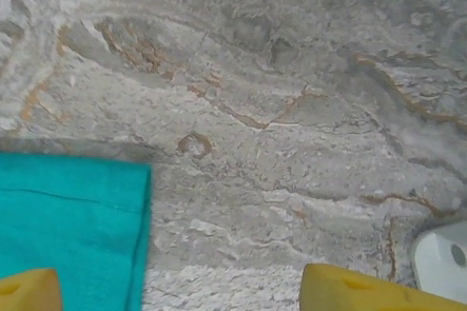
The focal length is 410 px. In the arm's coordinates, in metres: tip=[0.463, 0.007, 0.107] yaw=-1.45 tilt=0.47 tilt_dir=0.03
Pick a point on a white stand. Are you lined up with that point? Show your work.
White stand: at (463, 260)
Where the gripper would land: (171, 216)
Gap right in the image ≈ 0.123 m
Gap up in the image ≈ -0.021 m
Image right, in the arm's axes = (cos(yaw), sin(yaw)) = (cos(-1.45), sin(-1.45)) = (0.121, -0.993)
Image up, in the arm's axes = (-sin(yaw), cos(yaw)) = (0.993, 0.121)
Move = gap right × image right + gap up × image up = 0.123 × (0.121, -0.993) + (-0.021) × (0.993, 0.121) = (-0.006, -0.125) m
Goal = tip + move = (0.463, 0.007) + (-0.006, -0.125) = (0.457, -0.118) m
Length of the move = √((-0.006)² + (-0.125)²) = 0.125 m
Lined up (within 0.02 m)? 0.125 ≥ 0.02, so no
